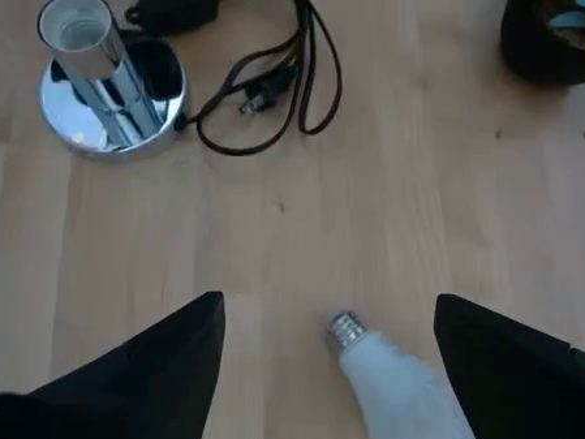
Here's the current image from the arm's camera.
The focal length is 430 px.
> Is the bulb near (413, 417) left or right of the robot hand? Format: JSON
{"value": "right"}
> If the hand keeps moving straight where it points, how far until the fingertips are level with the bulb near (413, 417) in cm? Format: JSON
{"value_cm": 7.2}
